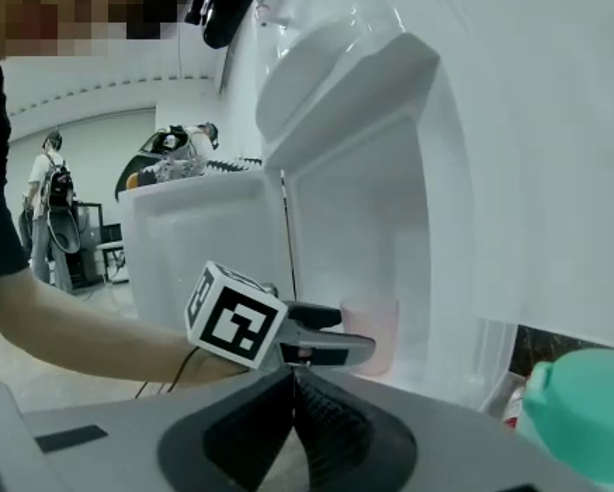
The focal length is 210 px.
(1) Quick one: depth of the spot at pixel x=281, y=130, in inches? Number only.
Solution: 9.8
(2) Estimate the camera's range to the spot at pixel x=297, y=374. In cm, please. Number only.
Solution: 9.4
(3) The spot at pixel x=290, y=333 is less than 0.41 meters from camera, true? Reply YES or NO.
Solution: YES
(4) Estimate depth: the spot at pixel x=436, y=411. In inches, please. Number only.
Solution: 2.2
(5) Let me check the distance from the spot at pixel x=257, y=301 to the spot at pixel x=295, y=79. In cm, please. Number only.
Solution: 21.0
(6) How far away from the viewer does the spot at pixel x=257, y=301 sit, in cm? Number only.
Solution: 16.7
